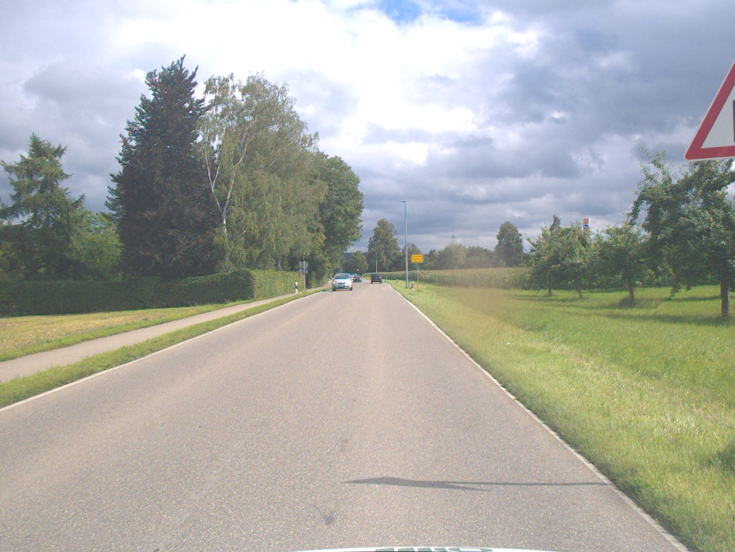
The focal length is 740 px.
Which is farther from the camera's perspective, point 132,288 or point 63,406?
point 132,288

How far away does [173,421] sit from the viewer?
7824 millimetres

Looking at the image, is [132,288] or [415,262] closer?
[415,262]

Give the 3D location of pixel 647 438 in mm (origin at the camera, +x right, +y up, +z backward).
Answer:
(2464, -1356, -6444)

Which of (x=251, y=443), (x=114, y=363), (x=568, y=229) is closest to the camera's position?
(x=251, y=443)

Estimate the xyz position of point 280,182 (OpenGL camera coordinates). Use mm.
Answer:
(-8582, 8776, -73462)

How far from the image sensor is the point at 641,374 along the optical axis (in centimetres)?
1171

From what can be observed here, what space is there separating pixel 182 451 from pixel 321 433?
4.28 ft

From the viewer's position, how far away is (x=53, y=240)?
69.3 m

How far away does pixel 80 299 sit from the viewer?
64.3m

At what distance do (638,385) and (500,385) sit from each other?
1983mm

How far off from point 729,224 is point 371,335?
59.1 feet

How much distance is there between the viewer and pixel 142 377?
451 inches

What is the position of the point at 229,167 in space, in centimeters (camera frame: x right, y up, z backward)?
(-1203, 901, -6515)

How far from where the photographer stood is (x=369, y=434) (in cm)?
707

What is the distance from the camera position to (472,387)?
10.0 metres

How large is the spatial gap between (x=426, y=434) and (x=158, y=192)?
2357 inches

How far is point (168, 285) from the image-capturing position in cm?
6352

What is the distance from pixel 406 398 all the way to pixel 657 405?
9.51ft

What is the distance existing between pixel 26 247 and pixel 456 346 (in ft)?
214

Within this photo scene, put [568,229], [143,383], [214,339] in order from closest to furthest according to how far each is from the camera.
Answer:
[143,383]
[214,339]
[568,229]

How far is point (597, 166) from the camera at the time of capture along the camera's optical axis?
5.75 m

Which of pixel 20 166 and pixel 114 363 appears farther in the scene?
pixel 20 166
